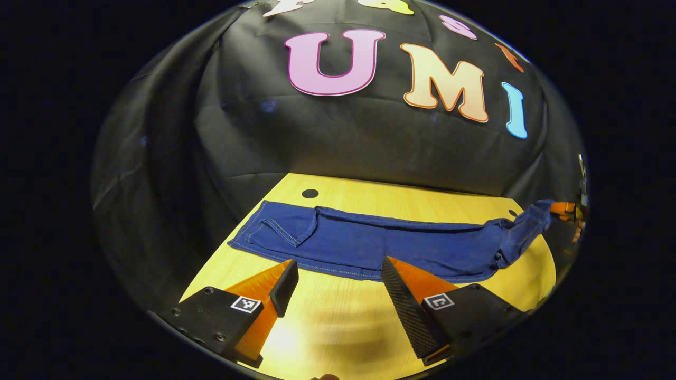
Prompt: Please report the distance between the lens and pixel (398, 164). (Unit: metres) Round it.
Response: Roughly 0.55 m.

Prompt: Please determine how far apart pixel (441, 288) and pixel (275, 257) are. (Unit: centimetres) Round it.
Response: Somewhere around 32 cm.

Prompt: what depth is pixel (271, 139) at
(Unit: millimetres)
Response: The depth is 569 mm.

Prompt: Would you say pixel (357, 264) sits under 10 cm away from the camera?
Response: Nope.

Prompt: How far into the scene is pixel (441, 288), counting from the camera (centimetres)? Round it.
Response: 8 cm or so.

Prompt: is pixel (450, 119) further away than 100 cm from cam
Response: Nope.

